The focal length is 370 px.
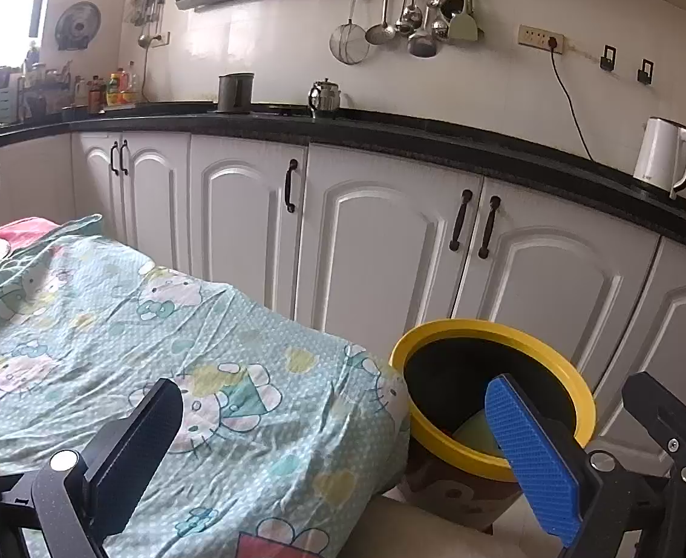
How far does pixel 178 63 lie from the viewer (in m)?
1.550

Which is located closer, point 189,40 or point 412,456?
point 412,456

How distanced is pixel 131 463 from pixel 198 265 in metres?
1.123

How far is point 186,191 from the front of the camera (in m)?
1.031

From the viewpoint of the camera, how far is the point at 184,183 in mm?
1021

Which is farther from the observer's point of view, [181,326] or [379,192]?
[379,192]

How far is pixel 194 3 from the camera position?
52.64 inches

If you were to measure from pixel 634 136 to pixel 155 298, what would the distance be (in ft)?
4.464

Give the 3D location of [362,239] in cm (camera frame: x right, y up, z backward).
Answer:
(4.4, 9.0, -83.7)

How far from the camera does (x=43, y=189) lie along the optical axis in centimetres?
118.1

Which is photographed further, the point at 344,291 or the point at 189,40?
the point at 189,40

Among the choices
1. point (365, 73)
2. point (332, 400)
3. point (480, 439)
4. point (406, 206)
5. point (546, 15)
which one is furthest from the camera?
point (365, 73)

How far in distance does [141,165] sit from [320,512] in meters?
1.233

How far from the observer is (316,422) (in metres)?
0.261

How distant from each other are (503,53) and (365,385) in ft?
3.925

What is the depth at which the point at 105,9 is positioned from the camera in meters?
1.449

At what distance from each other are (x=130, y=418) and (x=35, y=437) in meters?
0.215

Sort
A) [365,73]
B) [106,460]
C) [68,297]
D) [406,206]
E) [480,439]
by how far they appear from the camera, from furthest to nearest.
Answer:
[365,73] > [406,206] > [480,439] > [68,297] > [106,460]

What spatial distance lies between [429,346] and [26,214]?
1.625 metres

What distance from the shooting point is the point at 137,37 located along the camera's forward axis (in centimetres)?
158.2

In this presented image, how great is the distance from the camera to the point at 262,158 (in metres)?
0.877

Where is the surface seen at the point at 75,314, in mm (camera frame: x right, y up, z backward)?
(-289, -38, -327)

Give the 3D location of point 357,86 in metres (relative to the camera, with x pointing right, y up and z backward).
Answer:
(0.058, 0.714, -1.256)
